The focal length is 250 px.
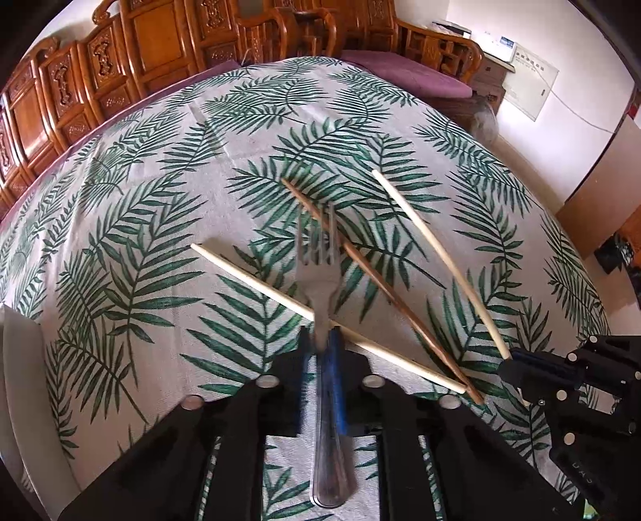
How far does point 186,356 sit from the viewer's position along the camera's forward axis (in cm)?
12.1

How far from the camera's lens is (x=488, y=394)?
4.45 inches

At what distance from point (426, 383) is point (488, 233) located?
5.24 inches

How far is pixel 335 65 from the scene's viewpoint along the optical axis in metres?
0.356

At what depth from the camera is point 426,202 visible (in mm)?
180

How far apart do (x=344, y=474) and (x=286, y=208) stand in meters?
0.172

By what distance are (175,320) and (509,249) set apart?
0.257m

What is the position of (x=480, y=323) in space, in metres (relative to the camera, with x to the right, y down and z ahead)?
(0.105, 0.033, 0.135)

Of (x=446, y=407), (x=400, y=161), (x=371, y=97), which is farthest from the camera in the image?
(x=371, y=97)

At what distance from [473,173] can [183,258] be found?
277mm

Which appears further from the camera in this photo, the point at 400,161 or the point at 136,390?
the point at 400,161

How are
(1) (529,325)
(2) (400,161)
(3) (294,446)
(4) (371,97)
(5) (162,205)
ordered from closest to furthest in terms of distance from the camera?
1. (3) (294,446)
2. (1) (529,325)
3. (5) (162,205)
4. (2) (400,161)
5. (4) (371,97)

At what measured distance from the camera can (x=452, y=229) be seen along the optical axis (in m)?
0.169

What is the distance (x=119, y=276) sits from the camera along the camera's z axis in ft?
0.466

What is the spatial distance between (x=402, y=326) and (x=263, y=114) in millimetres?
265

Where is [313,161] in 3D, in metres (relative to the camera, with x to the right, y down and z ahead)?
(-0.005, -0.095, 0.196)

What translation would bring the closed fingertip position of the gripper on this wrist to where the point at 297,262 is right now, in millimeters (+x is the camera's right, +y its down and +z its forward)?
(-13, -41, 17)

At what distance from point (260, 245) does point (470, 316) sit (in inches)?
5.73

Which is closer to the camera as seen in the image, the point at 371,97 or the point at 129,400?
the point at 129,400

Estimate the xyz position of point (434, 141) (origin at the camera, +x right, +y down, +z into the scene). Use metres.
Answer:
(0.128, -0.148, 0.227)

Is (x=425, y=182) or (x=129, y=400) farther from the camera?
(x=425, y=182)

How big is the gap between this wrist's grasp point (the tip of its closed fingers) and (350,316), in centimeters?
2.1

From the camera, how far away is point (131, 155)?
0.216 metres

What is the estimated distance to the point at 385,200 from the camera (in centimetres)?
17.8

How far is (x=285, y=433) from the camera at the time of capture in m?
0.066

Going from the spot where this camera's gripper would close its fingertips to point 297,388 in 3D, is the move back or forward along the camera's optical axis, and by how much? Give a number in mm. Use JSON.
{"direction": "back", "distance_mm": 50}

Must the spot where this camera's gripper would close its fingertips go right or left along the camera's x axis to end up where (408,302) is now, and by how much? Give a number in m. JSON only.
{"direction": "right", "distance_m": 0.053}
